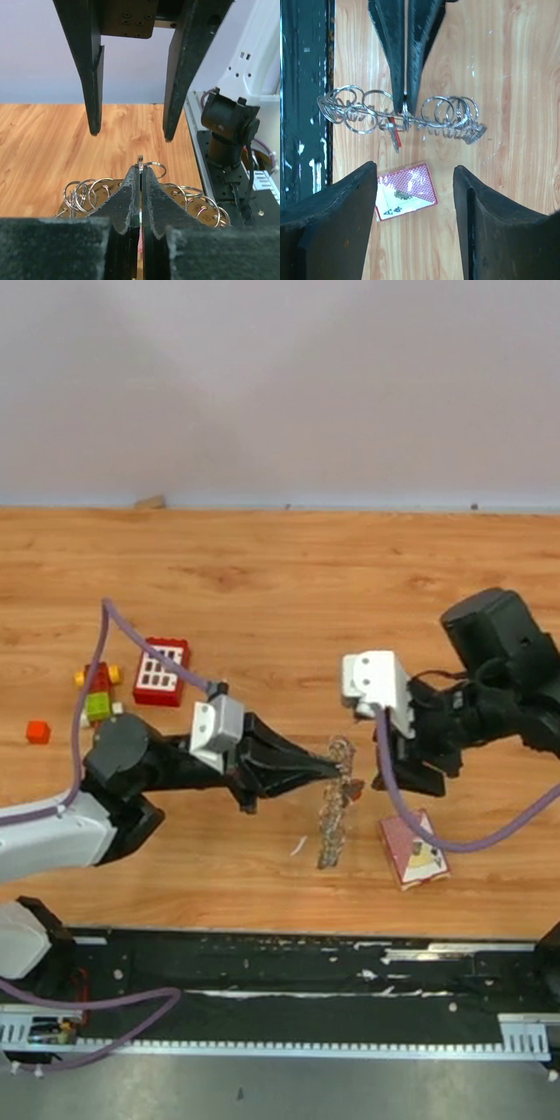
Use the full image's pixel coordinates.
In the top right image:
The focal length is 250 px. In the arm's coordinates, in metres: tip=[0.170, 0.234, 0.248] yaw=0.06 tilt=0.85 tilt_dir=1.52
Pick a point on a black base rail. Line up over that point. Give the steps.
Black base rail: pixel (305, 87)
Spot straight below the gripper: (403, 145)
Gap right in the image ≈ -0.144 m
Gap up in the image ≈ 0.088 m
Image right, in the arm's axes = (cos(yaw), sin(yaw)) = (cos(0.06), sin(0.06)) = (0.998, 0.060)
Image up, in the arm's axes = (-sin(yaw), cos(yaw)) = (-0.060, 0.998)
Move = gap right · image right + gap up · image up = -0.144 · (0.998, 0.060) + 0.088 · (-0.060, 0.998) = (-0.149, 0.079) m
Target = tip + move = (0.170, 0.234) + (-0.149, 0.079) = (0.021, 0.313) m
Distance to move = √((-0.149)² + 0.079²) = 0.169 m
Lined up already (within 0.02 m)? 0.169 ≥ 0.02, so no
